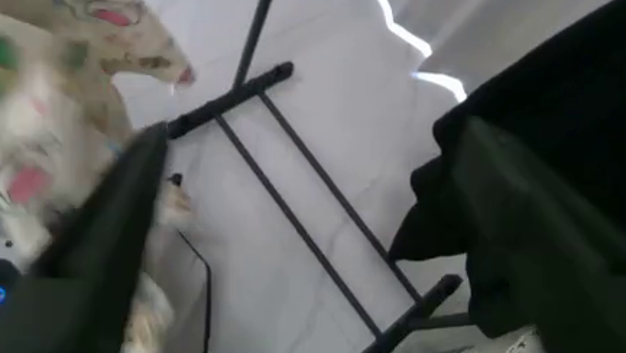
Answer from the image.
The photo places the surface at (518, 29) at a depth of 4.0 feet.
The range from the camera to the surface at (380, 113) is 4.5 feet.
Straight-line distance, the surface at (369, 210) to the surface at (184, 336): 2.1 feet.
Seen from the camera, the surface at (441, 268) lies at a depth of 4.2 feet.
Measured from the camera, the farther of the surface at (417, 324) and the surface at (184, 336) is the surface at (417, 324).
